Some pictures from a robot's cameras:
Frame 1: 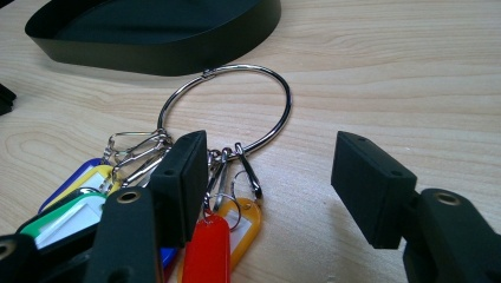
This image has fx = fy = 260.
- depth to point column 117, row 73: 9.1 in
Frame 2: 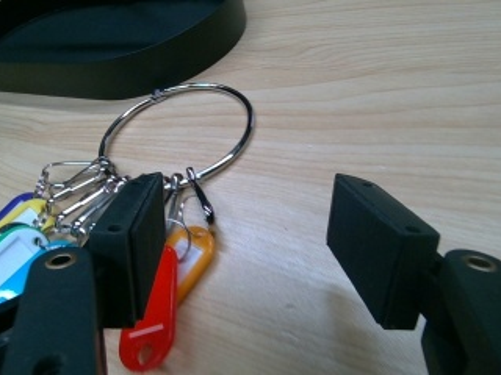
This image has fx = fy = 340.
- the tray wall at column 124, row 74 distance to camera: 8.1 in
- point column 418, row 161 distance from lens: 5.9 in
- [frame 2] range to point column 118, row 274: 2.7 in
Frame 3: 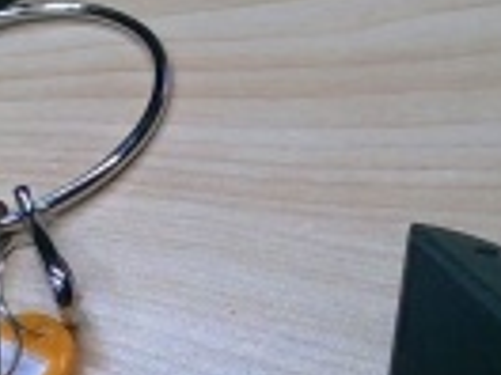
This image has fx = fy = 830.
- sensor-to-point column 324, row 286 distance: 5.9 in
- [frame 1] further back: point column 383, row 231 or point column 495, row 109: point column 495, row 109
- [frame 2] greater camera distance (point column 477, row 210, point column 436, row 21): point column 436, row 21
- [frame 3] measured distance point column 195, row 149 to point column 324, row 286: 1.9 in
